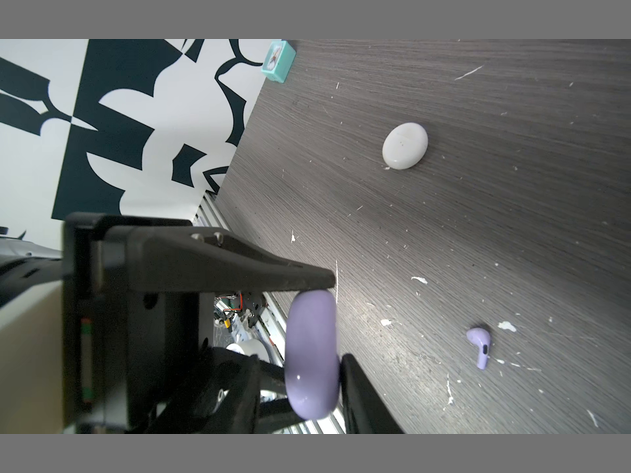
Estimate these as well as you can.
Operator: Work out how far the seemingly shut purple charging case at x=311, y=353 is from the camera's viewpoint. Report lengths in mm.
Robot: 82
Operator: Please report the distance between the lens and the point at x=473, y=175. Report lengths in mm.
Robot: 221
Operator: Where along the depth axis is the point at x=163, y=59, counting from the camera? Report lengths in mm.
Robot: 462
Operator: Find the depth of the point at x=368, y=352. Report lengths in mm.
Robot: 264
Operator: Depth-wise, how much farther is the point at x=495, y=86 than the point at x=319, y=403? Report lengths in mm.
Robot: 139
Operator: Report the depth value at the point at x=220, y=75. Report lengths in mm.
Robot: 531
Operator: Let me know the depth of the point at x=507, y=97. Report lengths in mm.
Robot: 212
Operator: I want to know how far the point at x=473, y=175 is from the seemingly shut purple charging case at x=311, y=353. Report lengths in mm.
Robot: 240
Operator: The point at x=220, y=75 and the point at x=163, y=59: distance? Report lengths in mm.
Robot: 118
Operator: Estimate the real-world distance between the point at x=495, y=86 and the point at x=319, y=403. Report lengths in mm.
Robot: 306
